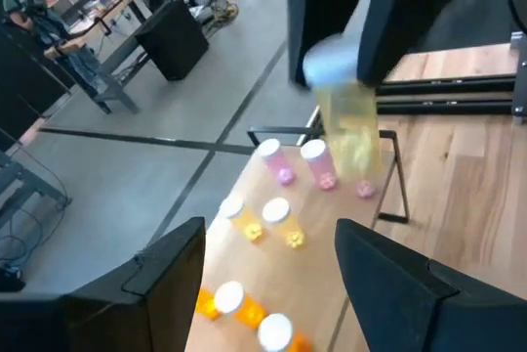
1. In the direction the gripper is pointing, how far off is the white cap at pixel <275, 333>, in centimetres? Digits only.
8.2
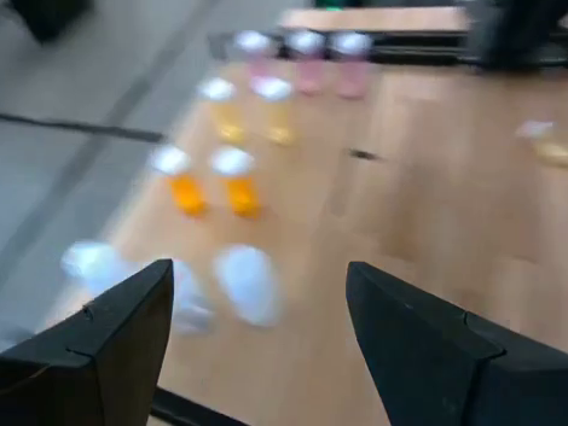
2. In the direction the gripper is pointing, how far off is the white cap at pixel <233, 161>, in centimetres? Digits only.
20.5
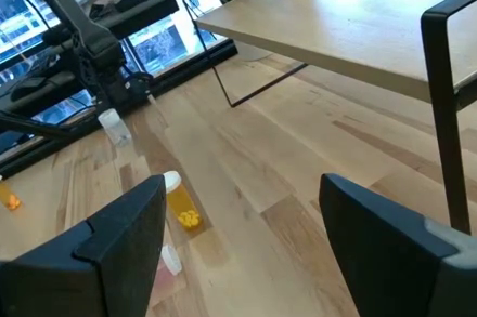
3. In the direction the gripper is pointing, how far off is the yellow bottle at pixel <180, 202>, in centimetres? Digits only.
19.9
